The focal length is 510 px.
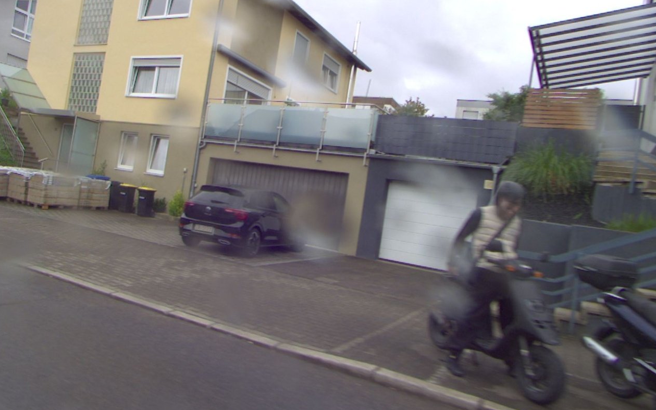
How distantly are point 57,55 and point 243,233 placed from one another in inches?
592

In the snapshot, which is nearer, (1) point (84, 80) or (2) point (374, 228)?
(2) point (374, 228)

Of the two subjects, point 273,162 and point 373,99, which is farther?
point 373,99

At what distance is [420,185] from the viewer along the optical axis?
14.1 metres

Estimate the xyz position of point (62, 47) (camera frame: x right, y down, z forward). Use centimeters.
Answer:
(-1096, -627, 2000)

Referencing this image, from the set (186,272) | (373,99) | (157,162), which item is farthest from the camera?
(373,99)

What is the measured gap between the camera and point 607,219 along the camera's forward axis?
992cm

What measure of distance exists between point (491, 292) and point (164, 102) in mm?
14992

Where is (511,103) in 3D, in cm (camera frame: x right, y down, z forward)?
(674, -363, 1993)

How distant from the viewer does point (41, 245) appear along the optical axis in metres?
8.73

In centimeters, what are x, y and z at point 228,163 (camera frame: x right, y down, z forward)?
(-328, -132, 1657)

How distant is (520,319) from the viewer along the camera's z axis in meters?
5.03

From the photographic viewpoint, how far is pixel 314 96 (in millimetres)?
23663

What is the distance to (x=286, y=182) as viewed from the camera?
1564cm

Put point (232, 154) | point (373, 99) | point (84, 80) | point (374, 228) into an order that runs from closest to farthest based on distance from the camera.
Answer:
point (374, 228) → point (232, 154) → point (84, 80) → point (373, 99)

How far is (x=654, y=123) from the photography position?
14.9 m

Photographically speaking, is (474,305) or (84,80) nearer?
(474,305)

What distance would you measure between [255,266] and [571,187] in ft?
21.6

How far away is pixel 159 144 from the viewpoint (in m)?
17.9

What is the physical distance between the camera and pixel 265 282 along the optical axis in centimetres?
851

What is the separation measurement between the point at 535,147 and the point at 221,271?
7.76 meters

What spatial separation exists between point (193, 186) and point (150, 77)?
4.76 m

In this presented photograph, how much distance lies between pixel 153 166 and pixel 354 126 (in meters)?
7.78
